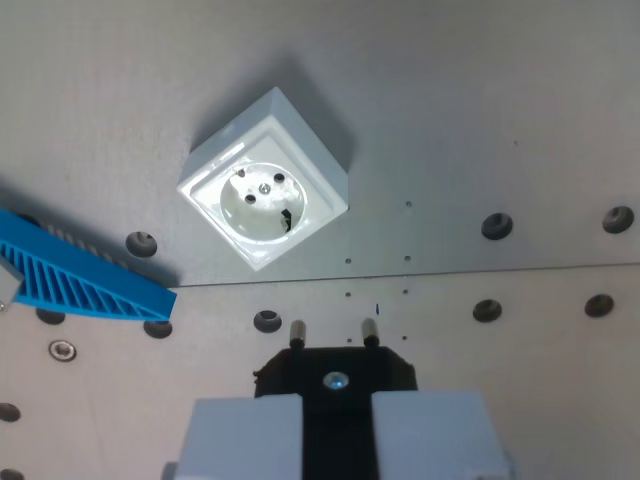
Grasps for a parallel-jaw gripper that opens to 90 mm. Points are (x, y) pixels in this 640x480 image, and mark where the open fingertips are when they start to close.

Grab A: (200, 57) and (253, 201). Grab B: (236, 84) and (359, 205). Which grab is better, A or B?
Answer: B

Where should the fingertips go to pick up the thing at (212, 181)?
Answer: [[209, 115], [350, 206]]

